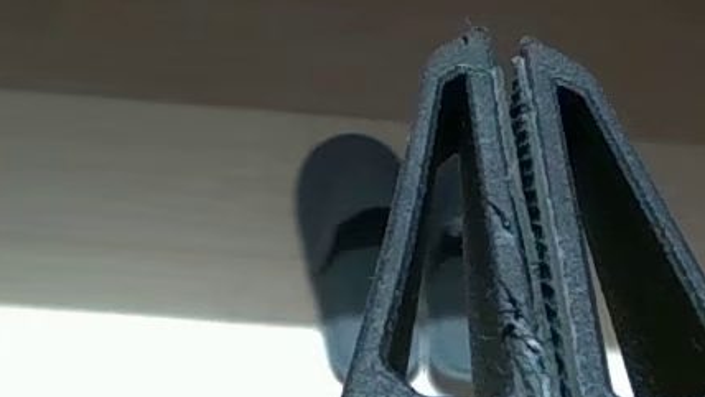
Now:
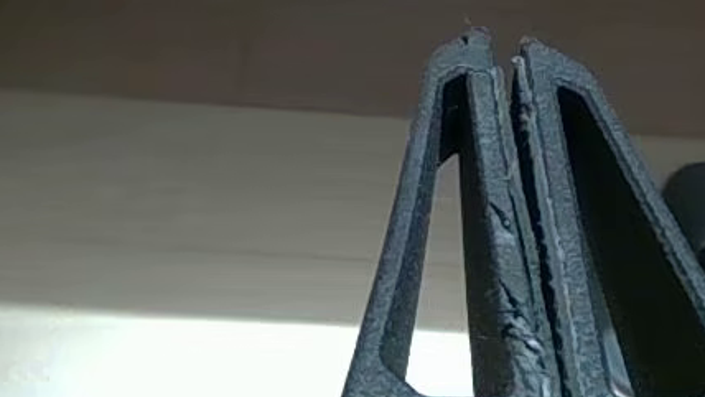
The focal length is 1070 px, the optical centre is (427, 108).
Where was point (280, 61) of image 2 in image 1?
[68, 45]
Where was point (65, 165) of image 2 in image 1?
out of view
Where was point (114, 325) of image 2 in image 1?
out of view
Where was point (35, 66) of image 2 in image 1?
out of view
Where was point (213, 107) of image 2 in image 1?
out of view
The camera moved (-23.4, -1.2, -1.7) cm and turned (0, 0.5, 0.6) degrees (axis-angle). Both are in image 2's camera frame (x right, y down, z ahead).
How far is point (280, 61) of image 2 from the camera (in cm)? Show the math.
Same point in image 1: (68, 45)
Lens distortion: small
With the camera's turn undone = (68, 45) rotated by (0, -0.5, -0.6) degrees = (57, 49)
Parallax in x = 57 - 280 = -223 px
Pixels from centre = 57 - 427 = -370 px
Depth = (focal length × move right - pixels from centre × move ahead) / parallax = (1070 × (-23.4) - (-370) × (-1.7)) / (-223) = (-25038 - 629) / (-223) = -25667 / (-223) = 115.1 cm
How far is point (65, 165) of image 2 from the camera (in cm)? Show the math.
Same point in image 1: out of view, so can't triangulate
Depth ≈ 100.3 cm
